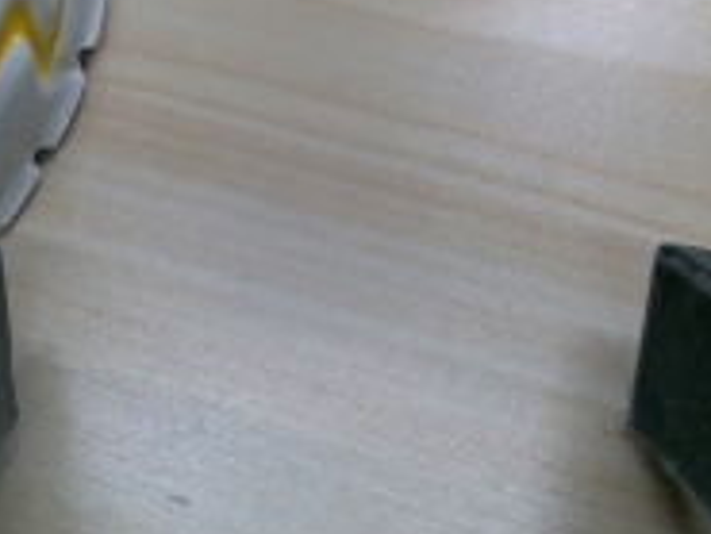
Prompt: the spot at pixel column 332, row 170 further than 200 mm from cam
(yes/no)
Response: no

Prompt: Quick one: depth of the spot at pixel column 374, row 140? A rough figure will do. Tell me briefly.
Response: Around 124 mm.

Prompt: please estimate depth for the spot at pixel column 201, row 170
A rough figure will do. Tell me briefly.
Response: Looks like 119 mm.

Prompt: distance from the spot at pixel column 482, row 428 to the spot at pixel column 374, row 140? A rough figure will do. Answer in a sentence.
Response: That's roughly 44 mm.

Prompt: Can you tell me which is farther away, the spot at pixel column 566, row 278 or the spot at pixel column 682, row 297? Answer in a sentence.
Response: I'd go with the spot at pixel column 566, row 278.

